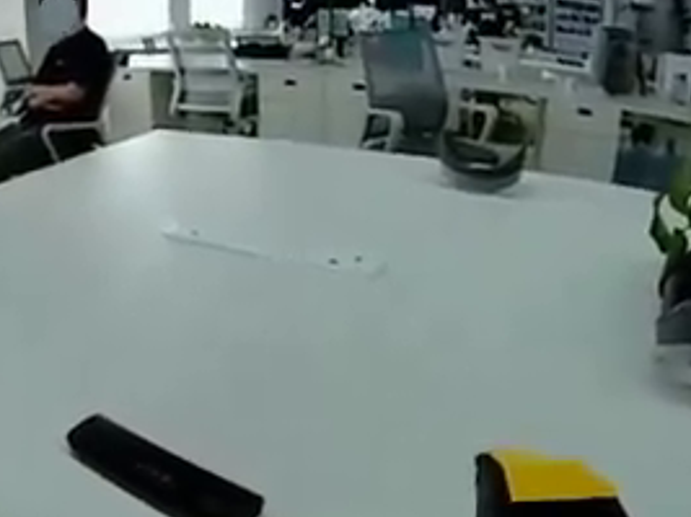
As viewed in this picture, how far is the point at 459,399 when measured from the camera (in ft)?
1.470

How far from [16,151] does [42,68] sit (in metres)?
0.515

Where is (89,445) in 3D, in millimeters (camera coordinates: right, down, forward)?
(-175, 139, 343)

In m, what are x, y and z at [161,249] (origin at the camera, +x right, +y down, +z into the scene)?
(-0.236, -0.010, 0.676)

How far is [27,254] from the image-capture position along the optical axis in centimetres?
62.9

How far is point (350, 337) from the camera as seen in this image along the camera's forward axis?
1.733 ft

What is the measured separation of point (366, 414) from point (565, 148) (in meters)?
2.376

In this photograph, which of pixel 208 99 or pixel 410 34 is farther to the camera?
pixel 208 99

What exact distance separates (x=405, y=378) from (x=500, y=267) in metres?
0.274

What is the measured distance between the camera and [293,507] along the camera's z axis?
1.096ft

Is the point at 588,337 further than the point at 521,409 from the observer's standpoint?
Yes

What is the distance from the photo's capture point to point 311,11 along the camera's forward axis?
4.883 metres

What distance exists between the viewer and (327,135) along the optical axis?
2.845m

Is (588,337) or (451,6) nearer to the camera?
(588,337)

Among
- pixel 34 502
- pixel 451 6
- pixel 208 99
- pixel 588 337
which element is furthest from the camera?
pixel 451 6

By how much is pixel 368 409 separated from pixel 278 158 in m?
0.771

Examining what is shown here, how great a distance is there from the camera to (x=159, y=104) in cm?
312.8

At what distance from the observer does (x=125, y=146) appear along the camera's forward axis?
116.5 centimetres

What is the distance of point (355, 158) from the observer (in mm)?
1129

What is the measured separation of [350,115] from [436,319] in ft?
7.663

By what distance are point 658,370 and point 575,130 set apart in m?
2.205

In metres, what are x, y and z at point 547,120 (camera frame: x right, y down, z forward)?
(0.998, -0.634, 2.459)

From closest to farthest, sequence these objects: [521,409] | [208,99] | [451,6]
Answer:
[521,409], [208,99], [451,6]
